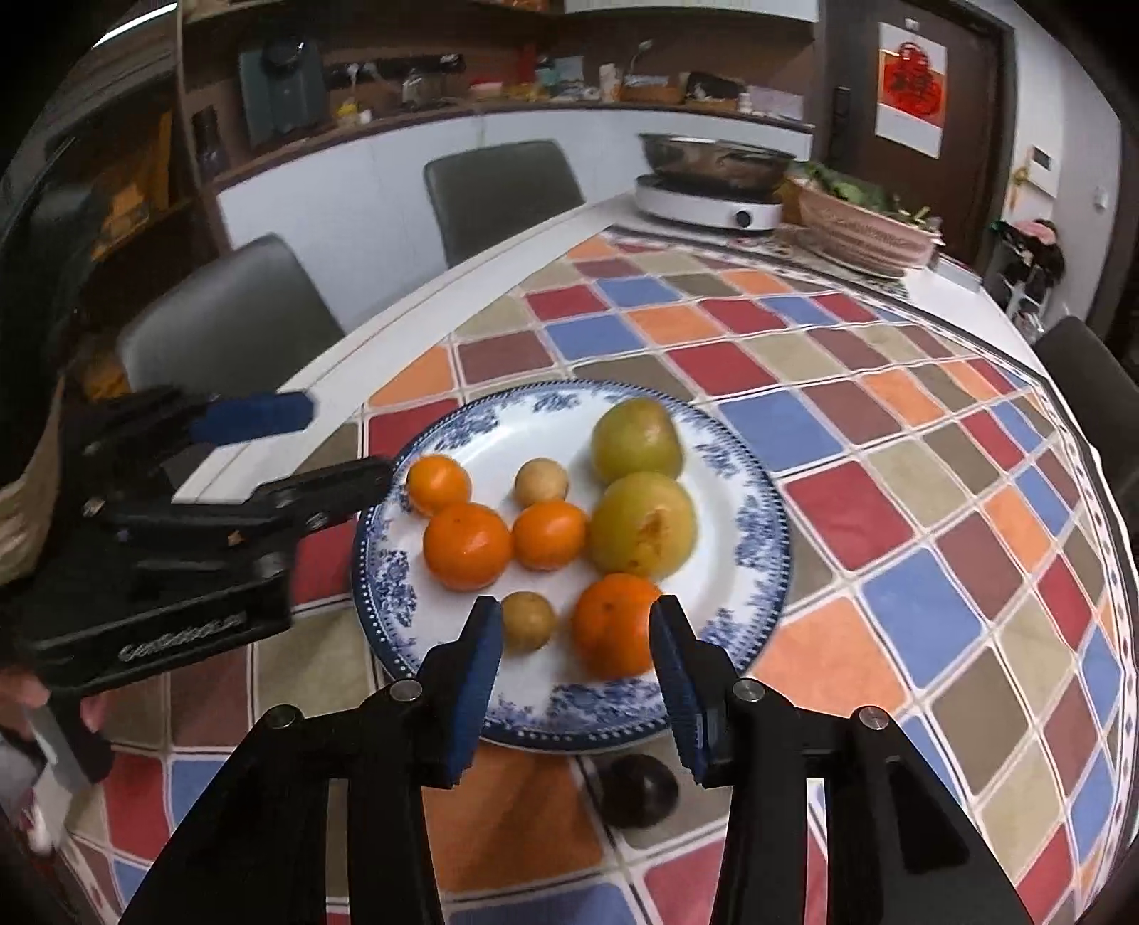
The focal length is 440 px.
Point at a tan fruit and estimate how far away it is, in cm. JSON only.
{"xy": [529, 620], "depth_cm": 16.3}
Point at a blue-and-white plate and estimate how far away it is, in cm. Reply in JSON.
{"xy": [755, 527], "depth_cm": 20.4}
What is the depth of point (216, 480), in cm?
26.4
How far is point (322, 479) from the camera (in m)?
0.117
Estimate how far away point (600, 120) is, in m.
1.347
